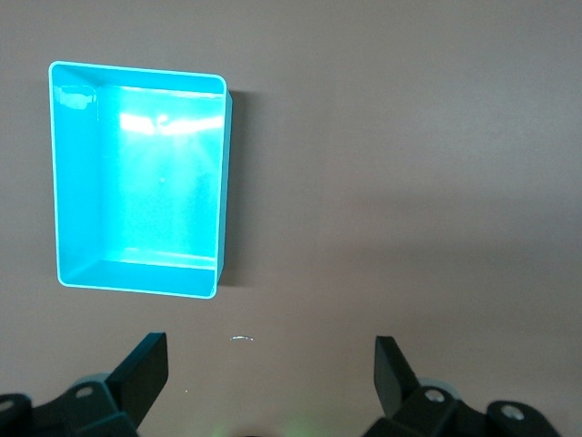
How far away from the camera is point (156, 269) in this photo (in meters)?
0.60

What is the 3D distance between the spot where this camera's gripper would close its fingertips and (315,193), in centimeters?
45.5

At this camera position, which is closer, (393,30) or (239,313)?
(393,30)

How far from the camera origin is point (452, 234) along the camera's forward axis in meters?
0.62

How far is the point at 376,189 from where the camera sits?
1.977 ft

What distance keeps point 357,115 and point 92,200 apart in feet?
1.51

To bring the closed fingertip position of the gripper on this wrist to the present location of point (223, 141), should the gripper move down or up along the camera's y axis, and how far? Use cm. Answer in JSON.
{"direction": "up", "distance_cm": 17.9}

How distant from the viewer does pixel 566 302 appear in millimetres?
638

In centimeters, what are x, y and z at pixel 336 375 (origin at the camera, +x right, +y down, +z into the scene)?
(8.0, 28.9, 66.4)

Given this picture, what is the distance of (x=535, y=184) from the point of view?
1.971ft

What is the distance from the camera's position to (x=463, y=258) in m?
0.62

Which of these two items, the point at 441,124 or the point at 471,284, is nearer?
the point at 441,124

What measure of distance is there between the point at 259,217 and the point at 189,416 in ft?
1.37

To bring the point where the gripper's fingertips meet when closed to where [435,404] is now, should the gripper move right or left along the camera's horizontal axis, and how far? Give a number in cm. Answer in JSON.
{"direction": "right", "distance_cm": 5.1}

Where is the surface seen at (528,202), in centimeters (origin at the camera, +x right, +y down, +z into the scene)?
(40.8, -3.4, 60.6)

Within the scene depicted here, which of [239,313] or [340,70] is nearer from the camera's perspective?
[340,70]

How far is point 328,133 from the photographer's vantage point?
23.06 inches

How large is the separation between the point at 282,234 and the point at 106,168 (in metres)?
0.32

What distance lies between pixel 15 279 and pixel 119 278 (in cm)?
23.4

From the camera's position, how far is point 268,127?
58.4cm

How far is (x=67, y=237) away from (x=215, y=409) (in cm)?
41.6

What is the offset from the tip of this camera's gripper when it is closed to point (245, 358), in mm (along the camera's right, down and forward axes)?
(-81, 192, 493)

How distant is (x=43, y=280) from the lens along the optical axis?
0.63m

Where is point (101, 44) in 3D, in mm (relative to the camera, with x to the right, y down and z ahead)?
(-309, -286, 561)

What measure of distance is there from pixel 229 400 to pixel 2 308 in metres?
0.45
